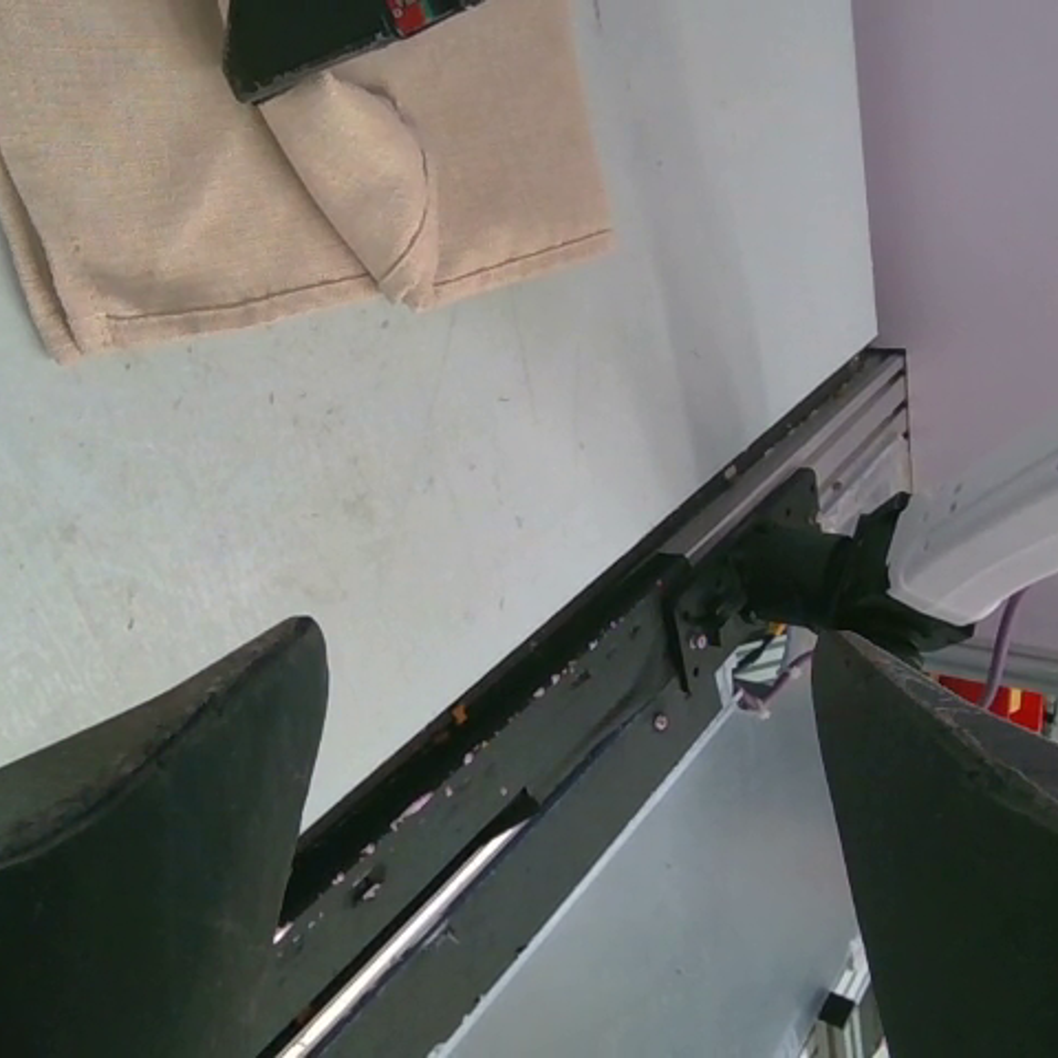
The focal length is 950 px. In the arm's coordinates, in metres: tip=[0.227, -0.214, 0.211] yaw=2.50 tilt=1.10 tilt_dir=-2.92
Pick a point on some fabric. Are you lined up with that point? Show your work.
Fabric: at (203, 214)
Where the gripper would land if lowered vertically: (14, 538)
Offset right in the image ≈ 0.065 m
Offset up in the image ≈ 0.100 m
Image right, in the arm's axes = (cos(yaw), sin(yaw)) = (cos(2.50), sin(2.50)) = (-0.801, 0.598)
Image up, in the arm's axes = (-sin(yaw), cos(yaw)) = (-0.598, -0.801)
Move = offset right · image right + offset up · image up = 0.065 · (-0.801, 0.598) + 0.100 · (-0.598, -0.801) = (-0.112, -0.041) m
New position = tip + move = (0.227, -0.214) + (-0.112, -0.041) = (0.115, -0.255) m
Distance to move = √((-0.112)² + (-0.041)²) = 0.119 m
Lined up (within 0.02 m)? 0.119 ≥ 0.02, so no
